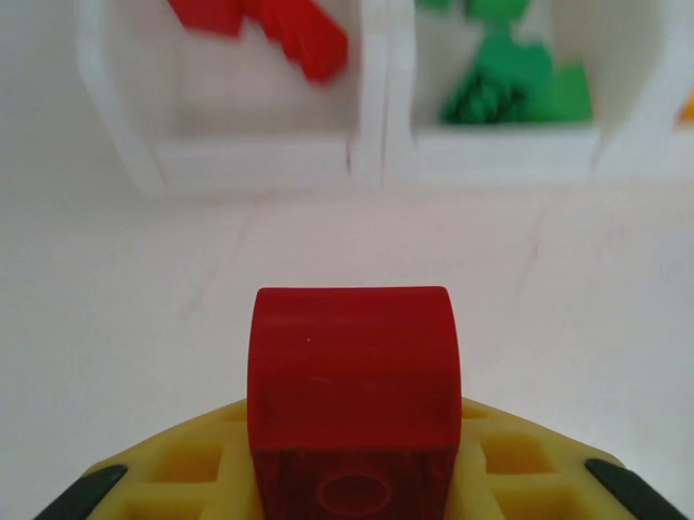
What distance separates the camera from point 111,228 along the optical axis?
0.781ft

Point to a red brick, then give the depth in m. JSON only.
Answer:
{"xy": [349, 369], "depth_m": 0.061}

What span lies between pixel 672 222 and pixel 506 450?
0.250m

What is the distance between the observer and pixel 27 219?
0.237 m

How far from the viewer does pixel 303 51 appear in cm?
22.0

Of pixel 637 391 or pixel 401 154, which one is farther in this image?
pixel 637 391

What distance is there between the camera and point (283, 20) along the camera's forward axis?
214 mm

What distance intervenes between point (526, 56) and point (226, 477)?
196 mm

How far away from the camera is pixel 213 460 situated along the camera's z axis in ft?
0.216

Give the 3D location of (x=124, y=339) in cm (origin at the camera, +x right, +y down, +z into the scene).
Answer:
(-12.4, 4.5, 23.5)

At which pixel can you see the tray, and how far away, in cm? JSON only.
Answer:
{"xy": [261, 163], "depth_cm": 20.1}

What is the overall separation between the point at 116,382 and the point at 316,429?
21.7 cm

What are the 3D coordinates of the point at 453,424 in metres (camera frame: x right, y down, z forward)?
(0.015, 0.024, 0.061)

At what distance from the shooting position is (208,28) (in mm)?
236

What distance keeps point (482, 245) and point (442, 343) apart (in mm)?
192

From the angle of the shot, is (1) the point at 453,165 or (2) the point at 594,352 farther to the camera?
(2) the point at 594,352

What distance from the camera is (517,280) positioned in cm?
24.2

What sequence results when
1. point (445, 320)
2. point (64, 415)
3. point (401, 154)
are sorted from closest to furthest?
point (445, 320), point (401, 154), point (64, 415)

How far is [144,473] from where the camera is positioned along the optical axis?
6.1 centimetres
